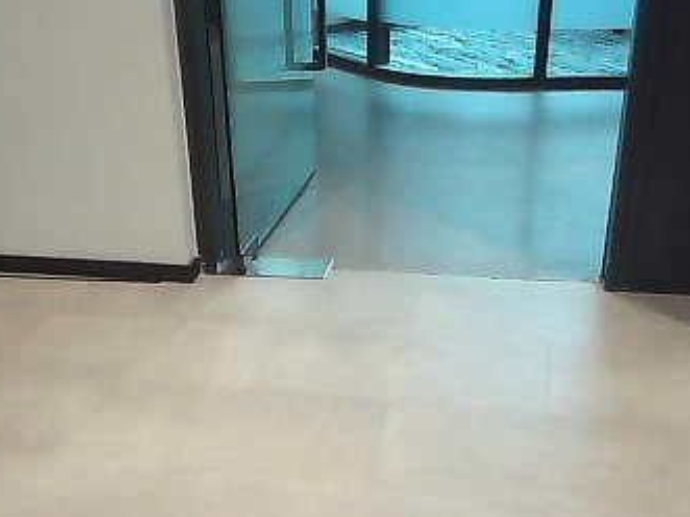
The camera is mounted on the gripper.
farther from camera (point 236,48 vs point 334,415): Point 236,48.
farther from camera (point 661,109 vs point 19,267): Point 19,267.
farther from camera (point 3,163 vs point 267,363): Point 3,163.
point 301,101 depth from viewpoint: 328 cm.
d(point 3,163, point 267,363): 104 cm.
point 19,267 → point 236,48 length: 90 cm.
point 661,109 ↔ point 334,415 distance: 106 cm.
